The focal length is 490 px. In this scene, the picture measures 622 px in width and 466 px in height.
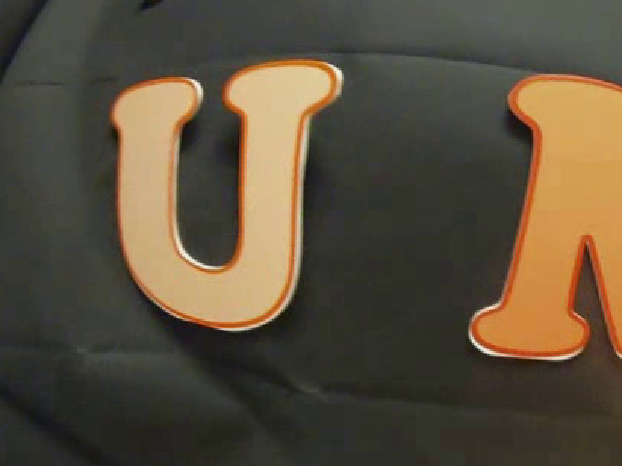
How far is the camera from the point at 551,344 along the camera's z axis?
0.418 metres

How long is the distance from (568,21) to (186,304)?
0.517m

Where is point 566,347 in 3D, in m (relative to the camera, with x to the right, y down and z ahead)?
(0.247, 0.126, 0.413)

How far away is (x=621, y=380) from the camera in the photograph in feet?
1.320

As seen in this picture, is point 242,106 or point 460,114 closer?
point 460,114

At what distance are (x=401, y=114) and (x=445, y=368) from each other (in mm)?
288

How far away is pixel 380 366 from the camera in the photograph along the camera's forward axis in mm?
481

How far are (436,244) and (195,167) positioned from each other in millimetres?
283

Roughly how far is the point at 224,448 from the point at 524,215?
0.492 metres

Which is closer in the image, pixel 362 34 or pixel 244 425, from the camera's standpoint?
pixel 362 34

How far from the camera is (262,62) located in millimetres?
500

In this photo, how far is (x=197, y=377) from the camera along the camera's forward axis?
1.897 feet

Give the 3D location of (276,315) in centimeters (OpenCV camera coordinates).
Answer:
(-3.7, 9.1, 49.8)

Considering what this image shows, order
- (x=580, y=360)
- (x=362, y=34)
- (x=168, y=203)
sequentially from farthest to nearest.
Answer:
(x=168, y=203) > (x=362, y=34) > (x=580, y=360)

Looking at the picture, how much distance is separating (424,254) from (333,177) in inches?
4.85

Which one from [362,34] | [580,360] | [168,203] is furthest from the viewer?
[168,203]

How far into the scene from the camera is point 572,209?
1.310ft

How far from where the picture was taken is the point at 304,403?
0.522 m

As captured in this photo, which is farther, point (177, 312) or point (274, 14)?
point (177, 312)

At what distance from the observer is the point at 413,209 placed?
451 millimetres

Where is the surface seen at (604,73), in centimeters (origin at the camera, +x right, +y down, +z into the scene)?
(25.6, -19.3, 39.4)

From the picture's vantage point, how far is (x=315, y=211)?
48.1 centimetres

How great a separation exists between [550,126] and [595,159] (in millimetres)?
56
